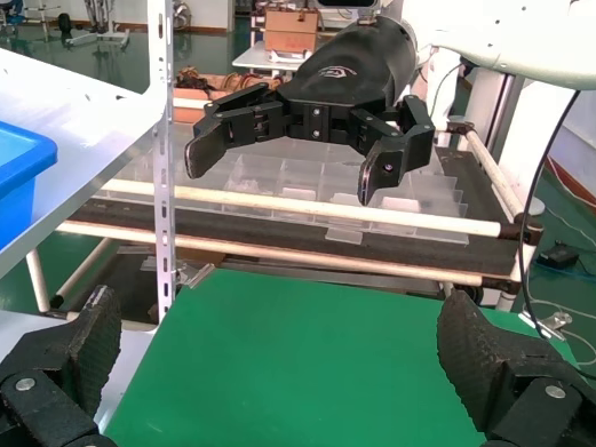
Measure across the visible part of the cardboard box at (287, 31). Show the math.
Actual span ≈ 33.2 cm
Edge pixels: (264, 31), (317, 31)
Apparent span = 317 − 264 = 53 px
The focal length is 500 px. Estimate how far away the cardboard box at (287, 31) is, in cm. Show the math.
Depth = focal length × actual span / apparent span = 500 × 33.2 / 53 = 313.2 cm
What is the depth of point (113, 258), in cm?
173.7
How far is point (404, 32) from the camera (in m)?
0.406
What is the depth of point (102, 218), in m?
1.078
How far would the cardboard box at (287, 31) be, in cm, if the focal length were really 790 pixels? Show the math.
Depth = focal length × actual span / apparent span = 790 × 33.2 / 53 = 494.9 cm
